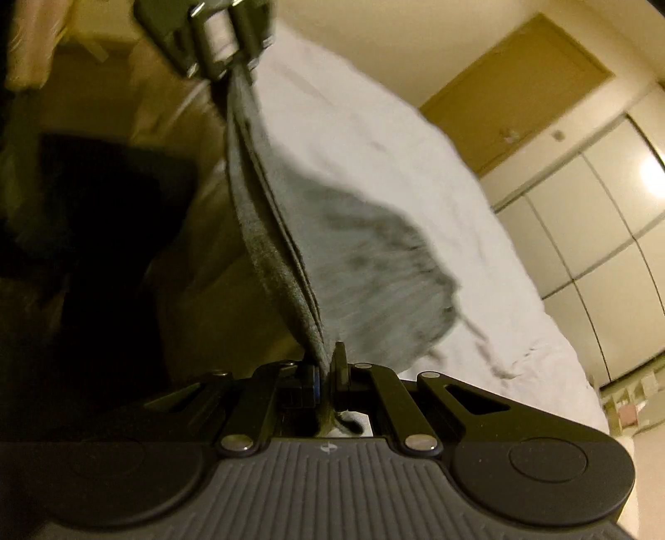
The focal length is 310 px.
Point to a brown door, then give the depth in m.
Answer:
[520,96], 1.796 m

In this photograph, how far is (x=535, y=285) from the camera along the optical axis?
193.4cm

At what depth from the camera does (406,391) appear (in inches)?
3.12

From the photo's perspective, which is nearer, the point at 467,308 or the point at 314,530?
the point at 314,530

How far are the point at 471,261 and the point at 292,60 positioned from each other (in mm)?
679

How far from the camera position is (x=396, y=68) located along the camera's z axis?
1.881 metres

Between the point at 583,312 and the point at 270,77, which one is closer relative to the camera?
the point at 270,77

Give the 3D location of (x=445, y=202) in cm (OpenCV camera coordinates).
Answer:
(32.1, -21.5, 78.1)

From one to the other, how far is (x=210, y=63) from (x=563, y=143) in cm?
259.6

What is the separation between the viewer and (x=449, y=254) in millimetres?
618

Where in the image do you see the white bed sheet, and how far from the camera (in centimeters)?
(416,166), 76.9 centimeters

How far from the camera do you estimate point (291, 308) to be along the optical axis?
10.9 cm

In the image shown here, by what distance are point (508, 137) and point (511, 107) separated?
286 millimetres

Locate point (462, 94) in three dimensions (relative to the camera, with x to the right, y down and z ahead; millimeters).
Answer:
(1180, -1635, 2138)

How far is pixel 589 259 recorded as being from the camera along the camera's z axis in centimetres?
163.3

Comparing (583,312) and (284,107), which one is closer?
(284,107)

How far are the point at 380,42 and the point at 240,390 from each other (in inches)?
90.05

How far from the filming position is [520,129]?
1.861 m

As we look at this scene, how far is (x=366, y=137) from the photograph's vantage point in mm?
652
